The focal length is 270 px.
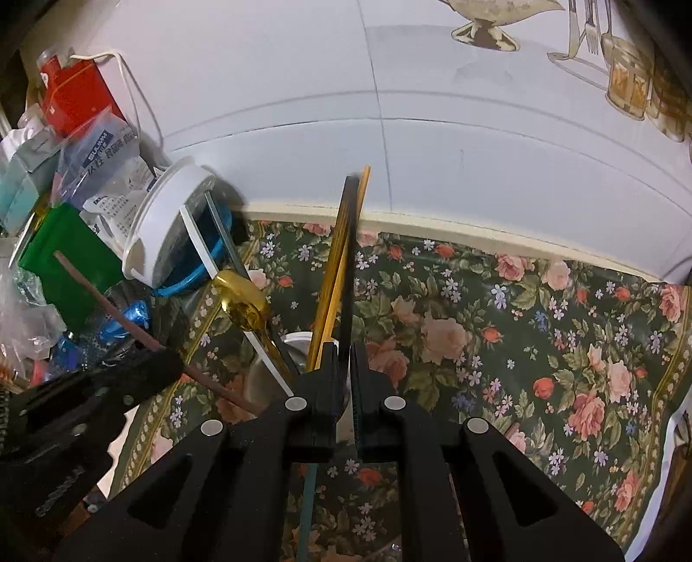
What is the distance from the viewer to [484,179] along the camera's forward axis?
22.9 cm

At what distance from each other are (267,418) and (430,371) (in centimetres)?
21.7

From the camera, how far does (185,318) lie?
0.345m

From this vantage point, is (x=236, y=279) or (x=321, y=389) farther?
(x=236, y=279)

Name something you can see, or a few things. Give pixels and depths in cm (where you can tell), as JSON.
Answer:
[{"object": "thin black chopstick", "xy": [349, 260]}, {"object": "green box", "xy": [81, 239]}, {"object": "cloth", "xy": [519, 346], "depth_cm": 23.7}]

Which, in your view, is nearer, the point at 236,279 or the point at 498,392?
the point at 236,279

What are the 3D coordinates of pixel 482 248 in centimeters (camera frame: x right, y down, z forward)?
(17.7, -4.5, 29.0)

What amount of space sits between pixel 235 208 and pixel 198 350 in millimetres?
234

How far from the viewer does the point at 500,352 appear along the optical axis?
0.239m

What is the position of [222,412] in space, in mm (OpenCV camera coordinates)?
(-135, 148, 266)

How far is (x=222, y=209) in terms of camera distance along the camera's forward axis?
38.5 cm

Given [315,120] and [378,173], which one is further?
[378,173]

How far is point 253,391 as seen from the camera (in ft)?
0.621

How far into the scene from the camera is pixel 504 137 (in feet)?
0.594

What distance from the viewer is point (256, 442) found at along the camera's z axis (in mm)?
60

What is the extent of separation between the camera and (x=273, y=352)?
0.190m

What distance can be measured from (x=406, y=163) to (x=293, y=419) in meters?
0.261

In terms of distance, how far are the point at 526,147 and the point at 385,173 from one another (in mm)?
156
